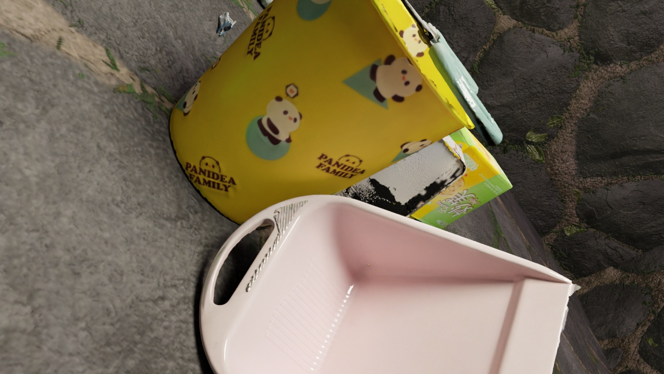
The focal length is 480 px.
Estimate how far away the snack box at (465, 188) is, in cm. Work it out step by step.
Edges: (409, 216), (497, 162)
Actual size ≈ 17.1 cm
Apparent size = sqrt((497 - 409)^2 + (216 - 162)^2) = 103 px
Distance from the camera = focal length * actual size / apparent size = 480 * 17.1 / 103 = 79.7 cm
